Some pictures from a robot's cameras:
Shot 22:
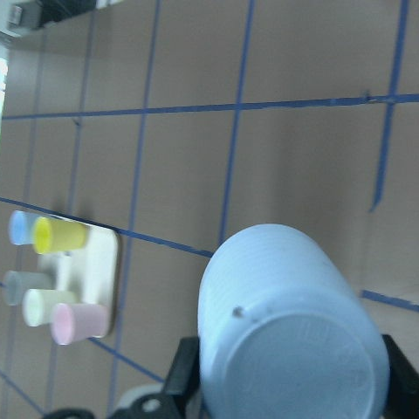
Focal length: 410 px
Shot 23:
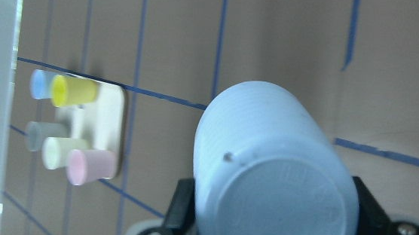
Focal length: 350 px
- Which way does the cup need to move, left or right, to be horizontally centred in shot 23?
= right
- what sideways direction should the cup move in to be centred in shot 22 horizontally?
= right
